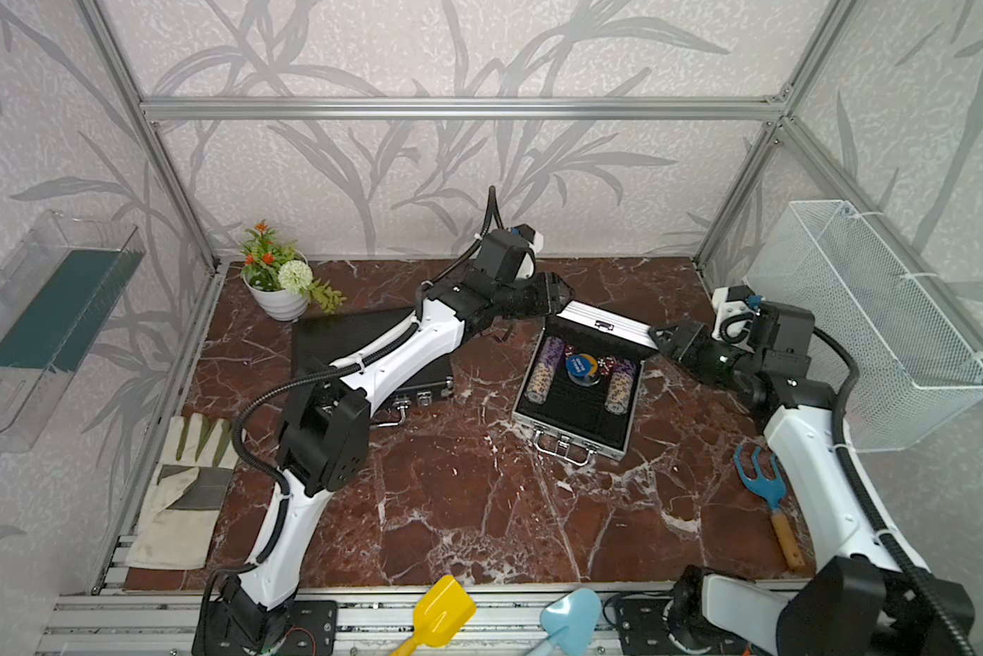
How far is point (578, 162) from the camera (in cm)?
107.4
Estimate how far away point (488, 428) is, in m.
0.96
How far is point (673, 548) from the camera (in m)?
0.82
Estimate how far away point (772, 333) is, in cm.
62.4
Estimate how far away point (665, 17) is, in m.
0.86
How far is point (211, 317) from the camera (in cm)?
113.4
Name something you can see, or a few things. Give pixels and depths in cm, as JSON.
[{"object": "yellow toy shovel", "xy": [440, 615], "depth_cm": 76.2}]
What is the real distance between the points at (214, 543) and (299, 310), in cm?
46.1
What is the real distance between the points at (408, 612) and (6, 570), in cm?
54.8
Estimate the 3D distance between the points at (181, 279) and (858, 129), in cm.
130.6
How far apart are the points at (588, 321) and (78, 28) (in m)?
0.94
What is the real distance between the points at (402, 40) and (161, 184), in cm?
57.3
